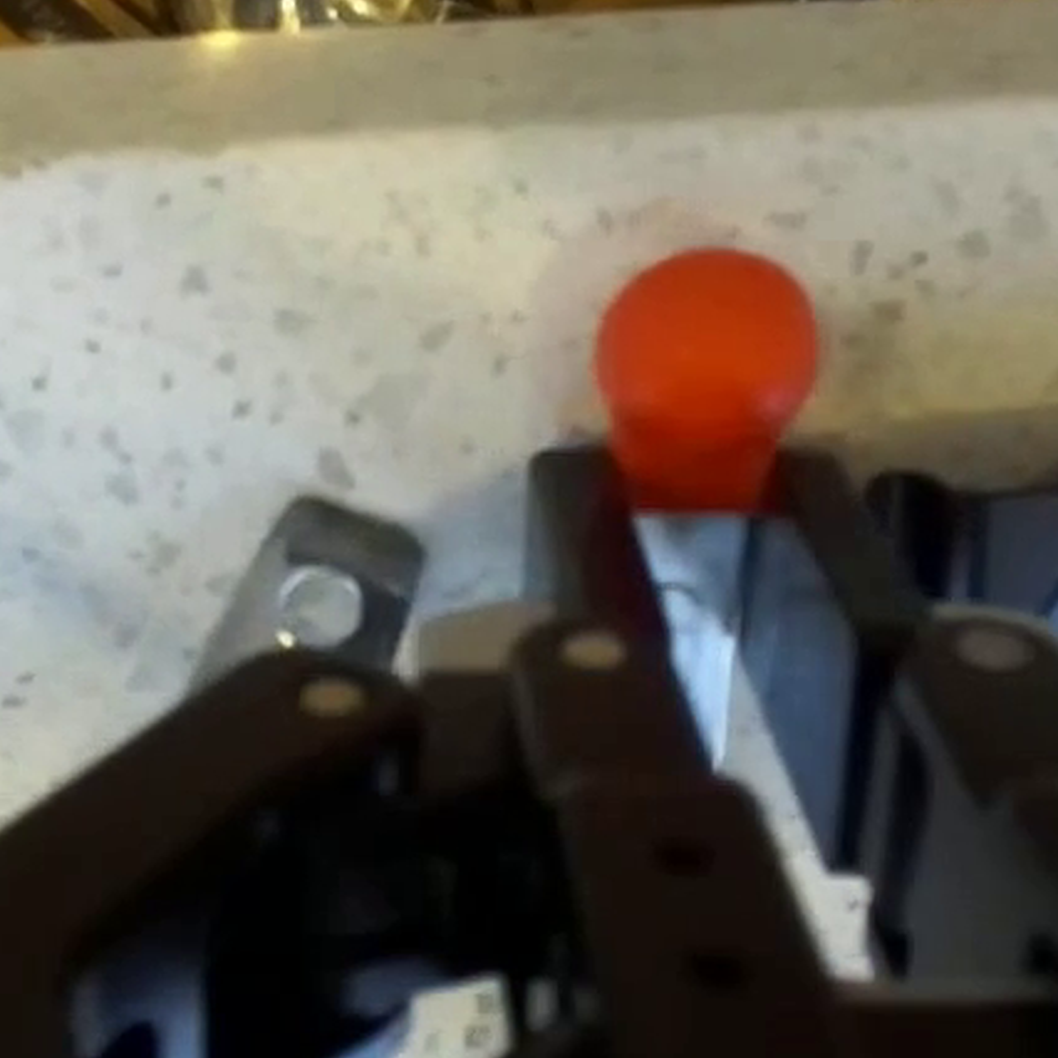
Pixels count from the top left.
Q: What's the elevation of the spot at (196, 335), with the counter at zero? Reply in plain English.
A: It's 0 mm up.
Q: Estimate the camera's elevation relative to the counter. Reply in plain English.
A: The camera is at 149 mm.
